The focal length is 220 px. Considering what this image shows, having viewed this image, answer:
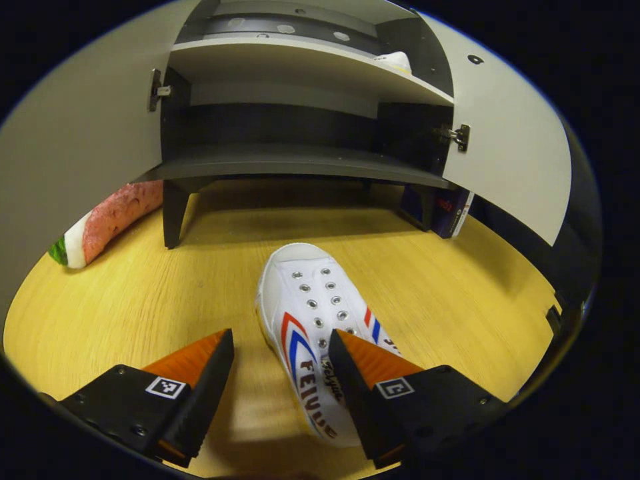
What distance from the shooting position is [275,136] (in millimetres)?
436

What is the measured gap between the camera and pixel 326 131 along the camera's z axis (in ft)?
1.512

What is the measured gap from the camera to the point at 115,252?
202 mm

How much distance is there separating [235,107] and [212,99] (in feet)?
0.189

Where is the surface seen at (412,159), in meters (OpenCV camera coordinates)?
(0.218, -0.205, 0.420)

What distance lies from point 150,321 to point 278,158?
25.4 centimetres

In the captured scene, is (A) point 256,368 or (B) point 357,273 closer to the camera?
(A) point 256,368

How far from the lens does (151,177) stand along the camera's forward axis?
158mm

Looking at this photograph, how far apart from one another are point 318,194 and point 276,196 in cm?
9.8

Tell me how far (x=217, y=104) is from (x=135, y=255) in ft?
1.260

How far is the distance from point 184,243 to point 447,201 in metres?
0.470

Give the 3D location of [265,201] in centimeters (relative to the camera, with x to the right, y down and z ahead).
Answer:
(-10.7, -8.7, 40.4)

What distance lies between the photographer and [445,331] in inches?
7.90

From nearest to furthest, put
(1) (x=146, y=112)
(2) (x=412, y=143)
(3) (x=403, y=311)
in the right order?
(1) (x=146, y=112) → (3) (x=403, y=311) → (2) (x=412, y=143)

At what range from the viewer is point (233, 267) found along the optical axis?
23.9 centimetres

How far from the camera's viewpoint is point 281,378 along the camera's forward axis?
0.140 meters

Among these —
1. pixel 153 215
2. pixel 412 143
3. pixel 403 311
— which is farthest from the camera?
pixel 412 143

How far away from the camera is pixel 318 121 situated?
437 mm

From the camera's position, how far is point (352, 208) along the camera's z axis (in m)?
0.436

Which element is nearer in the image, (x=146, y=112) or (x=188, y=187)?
(x=146, y=112)

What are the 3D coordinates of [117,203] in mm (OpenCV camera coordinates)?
(-297, -67, 203)

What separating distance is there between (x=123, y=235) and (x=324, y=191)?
1.441 feet

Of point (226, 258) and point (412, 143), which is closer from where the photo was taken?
point (226, 258)
